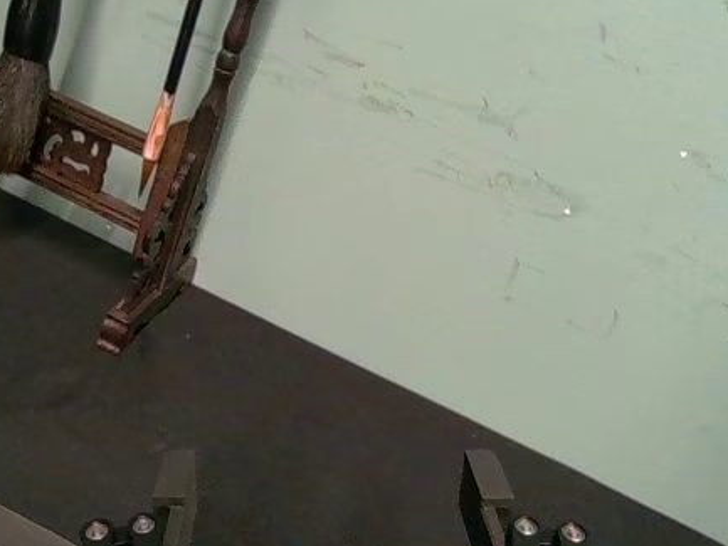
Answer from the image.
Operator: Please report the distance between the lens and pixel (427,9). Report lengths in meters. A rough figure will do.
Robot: 0.35 meters
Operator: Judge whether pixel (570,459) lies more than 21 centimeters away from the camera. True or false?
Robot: true
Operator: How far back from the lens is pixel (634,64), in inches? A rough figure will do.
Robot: 14 inches
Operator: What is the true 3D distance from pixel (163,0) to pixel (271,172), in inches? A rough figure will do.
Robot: 5 inches
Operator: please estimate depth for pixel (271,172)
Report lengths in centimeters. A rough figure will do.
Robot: 40 centimeters
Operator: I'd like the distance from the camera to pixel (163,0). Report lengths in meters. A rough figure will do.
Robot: 0.38 meters
